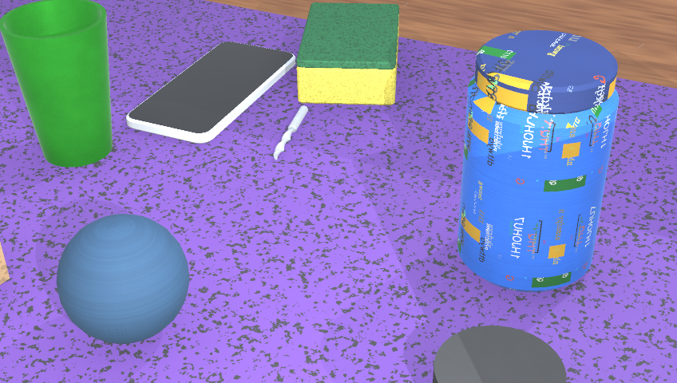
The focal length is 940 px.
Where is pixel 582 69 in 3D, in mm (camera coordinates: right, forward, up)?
(122, 471, 61)

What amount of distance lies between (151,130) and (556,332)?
1.082 ft

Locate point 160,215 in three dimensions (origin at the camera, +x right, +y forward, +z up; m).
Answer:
(-0.112, 0.594, -0.015)

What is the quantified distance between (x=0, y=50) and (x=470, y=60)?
39.7 cm

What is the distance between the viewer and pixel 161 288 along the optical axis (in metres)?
0.47

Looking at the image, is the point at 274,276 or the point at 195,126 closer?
the point at 274,276

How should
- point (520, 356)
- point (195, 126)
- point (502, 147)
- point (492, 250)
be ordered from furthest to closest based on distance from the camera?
point (195, 126) > point (492, 250) > point (502, 147) > point (520, 356)

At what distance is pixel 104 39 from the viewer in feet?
2.01

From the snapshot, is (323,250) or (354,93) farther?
(354,93)

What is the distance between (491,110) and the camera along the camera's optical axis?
47.5 cm

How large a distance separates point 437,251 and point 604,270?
0.10 meters

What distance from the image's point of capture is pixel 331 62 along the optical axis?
27.31 inches

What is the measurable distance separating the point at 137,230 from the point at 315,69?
0.27 meters

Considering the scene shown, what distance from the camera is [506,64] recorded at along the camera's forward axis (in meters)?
0.48

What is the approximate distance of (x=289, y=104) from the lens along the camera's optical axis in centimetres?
71.6

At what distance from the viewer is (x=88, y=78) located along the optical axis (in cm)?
61.0

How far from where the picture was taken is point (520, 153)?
473 mm

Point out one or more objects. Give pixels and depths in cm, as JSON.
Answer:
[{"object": "phone", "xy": [211, 92], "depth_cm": 71.6}, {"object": "ball", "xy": [122, 278], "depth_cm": 45.5}, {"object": "sponge", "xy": [349, 54], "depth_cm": 70.2}]
